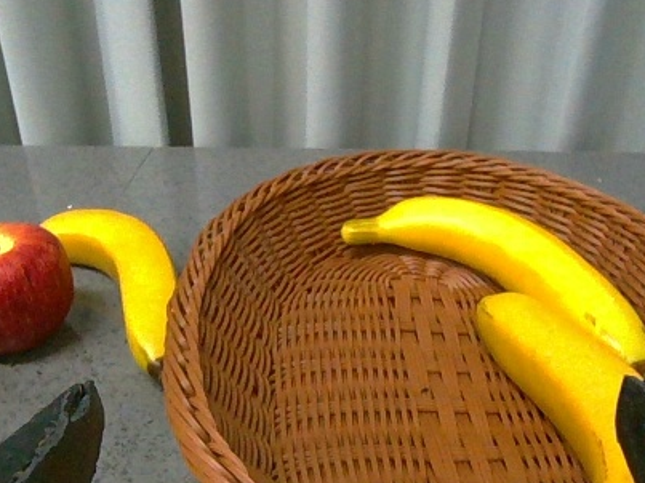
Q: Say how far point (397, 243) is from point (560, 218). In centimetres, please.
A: Roughly 10.2 cm in a straight line.
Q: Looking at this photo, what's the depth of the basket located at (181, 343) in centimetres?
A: Somewhere near 26.1 cm.
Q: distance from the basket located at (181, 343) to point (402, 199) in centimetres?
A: Around 22.2 cm.
